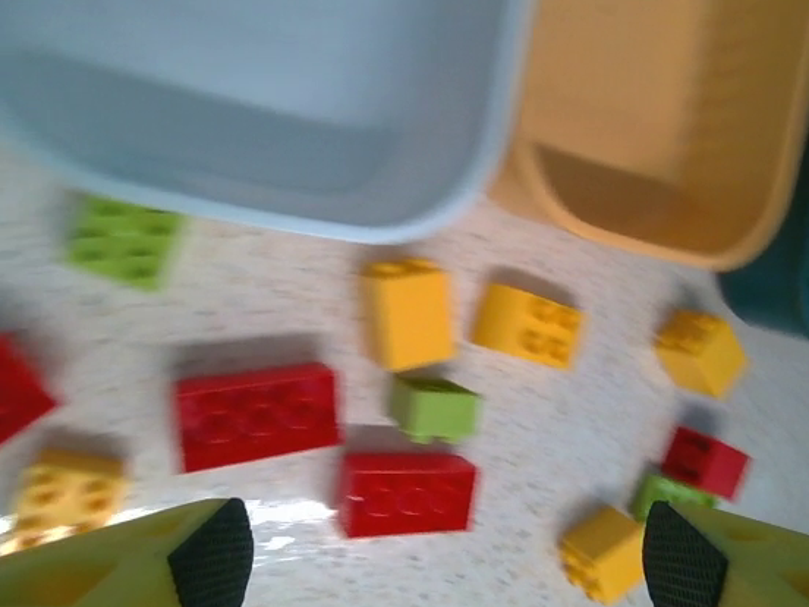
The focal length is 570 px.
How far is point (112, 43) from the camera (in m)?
0.198
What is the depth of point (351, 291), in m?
0.253
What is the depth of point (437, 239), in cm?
26.9
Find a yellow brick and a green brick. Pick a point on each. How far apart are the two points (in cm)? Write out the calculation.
Yellow brick: pixel (522, 324), depth ≈ 27.5 cm
Green brick: pixel (122, 241), depth ≈ 19.4 cm
Offset across the image ≈ 15.2 cm
Depth offset = 27.5 − 19.4 = 8.1 cm
Total distance = √(offset across the image² + depth offset²) = √(15.2² + 8.1²) = 17.2 cm
